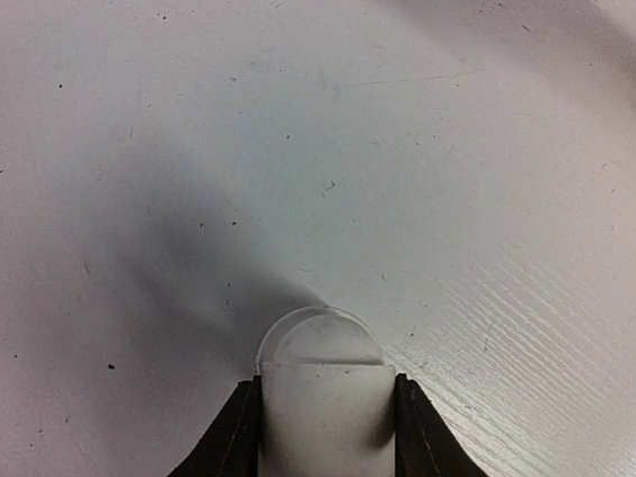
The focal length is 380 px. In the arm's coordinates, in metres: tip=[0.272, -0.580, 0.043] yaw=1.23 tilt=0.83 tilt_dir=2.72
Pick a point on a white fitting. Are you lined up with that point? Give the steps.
White fitting: at (319, 349)
Going straight down, the gripper lands at: (333, 395)
Error right in the image ~ -0.005 m
Error up in the image ~ 0.013 m
Image right, in the arm's axes = (cos(yaw), sin(yaw)) = (cos(1.23), sin(1.23)) = (0.334, 0.942)
Image up, in the arm's axes = (-sin(yaw), cos(yaw)) = (-0.942, 0.334)
Move = error right * image right + error up * image up = -0.005 * (0.334, 0.942) + 0.013 * (-0.942, 0.334) = (-0.014, 0.000) m
New position = tip + move = (0.272, -0.580) + (-0.014, 0.000) = (0.258, -0.580) m
Length of the move = sqrt((-0.014)**2 + 0.000**2) = 0.014 m
Lined up (within 0.02 m)? 0.014 < 0.02, so yes
